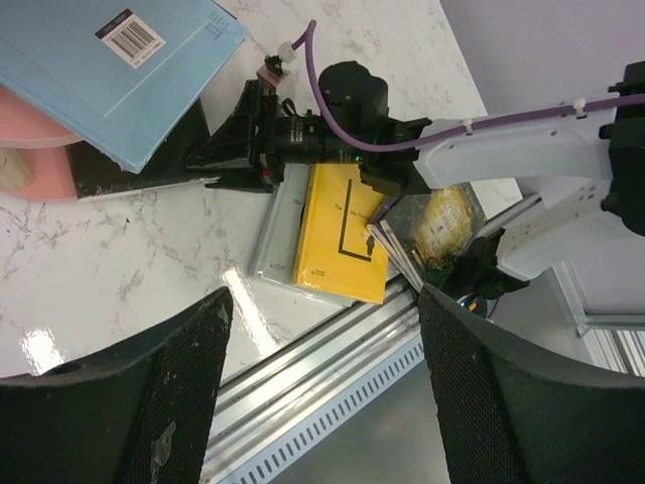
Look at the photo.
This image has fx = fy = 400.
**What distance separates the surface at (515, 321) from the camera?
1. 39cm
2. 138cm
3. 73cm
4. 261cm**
3. 73cm

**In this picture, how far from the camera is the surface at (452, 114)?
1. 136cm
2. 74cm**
2. 74cm

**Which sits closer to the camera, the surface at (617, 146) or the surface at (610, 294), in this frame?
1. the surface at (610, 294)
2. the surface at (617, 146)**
2. the surface at (617, 146)

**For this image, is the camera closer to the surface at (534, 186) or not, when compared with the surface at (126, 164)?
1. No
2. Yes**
1. No

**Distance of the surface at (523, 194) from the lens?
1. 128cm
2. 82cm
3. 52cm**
2. 82cm

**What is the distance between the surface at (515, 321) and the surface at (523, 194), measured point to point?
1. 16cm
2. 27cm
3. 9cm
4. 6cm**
2. 27cm

